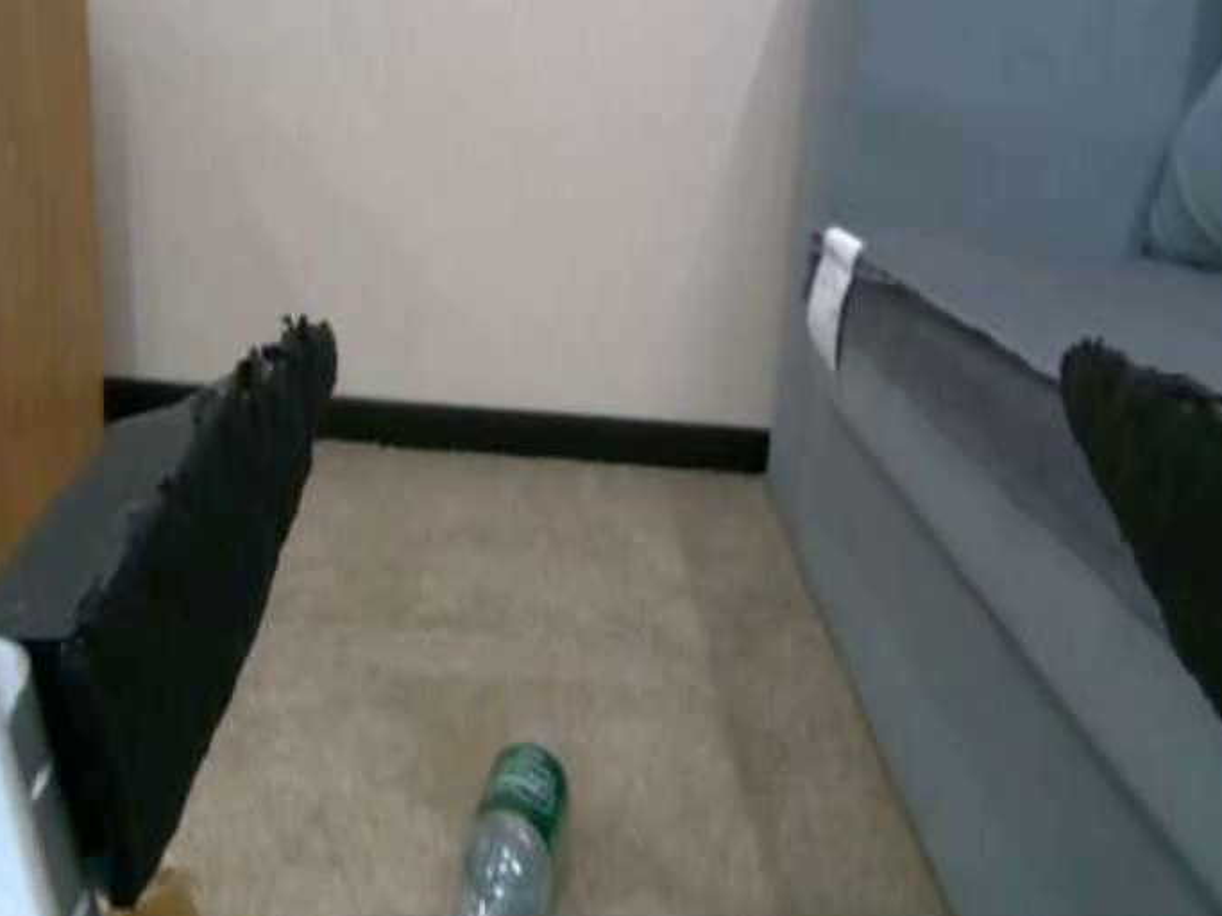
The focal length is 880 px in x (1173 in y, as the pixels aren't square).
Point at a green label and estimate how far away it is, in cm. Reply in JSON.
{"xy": [526, 782], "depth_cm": 57.1}
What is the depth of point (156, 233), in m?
1.077
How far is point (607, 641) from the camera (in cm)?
83.8
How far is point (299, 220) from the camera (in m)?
1.092
